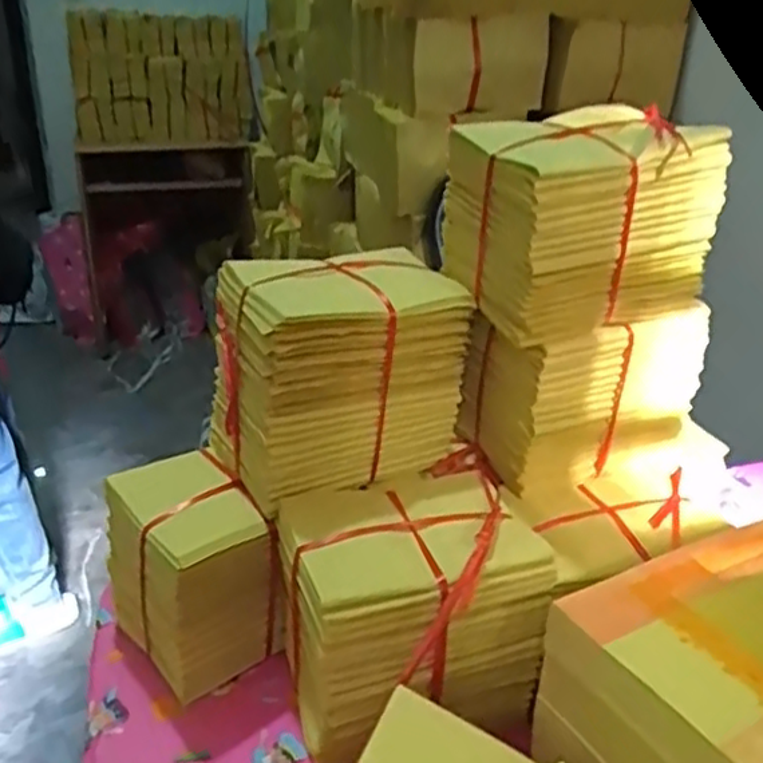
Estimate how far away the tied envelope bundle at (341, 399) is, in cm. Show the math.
Edge pixels: (270, 260), (270, 518)
Physical size ≈ 20.3 cm
Size in pixels = 518 − 260 = 258 px
Focal length ≈ 810 px
Depth = focal length × physical size / size in pixels = 810 × 20.3 / 258 = 63.7 cm
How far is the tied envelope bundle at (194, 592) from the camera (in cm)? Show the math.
Edge pixels: (192, 451), (192, 701)
Physical size ≈ 19.8 cm
Size in pixels = 701 − 451 = 250 px
Depth = focal length × physical size / size in pixels = 810 × 19.8 / 250 = 64.2 cm
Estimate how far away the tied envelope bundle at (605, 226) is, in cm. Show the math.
Edge pixels: (444, 225), (717, 225)
Physical size ≈ 20.3 cm
Size in pixels = 717 − 444 = 273 px
Depth = focal length × physical size / size in pixels = 810 × 20.3 / 273 = 60.2 cm
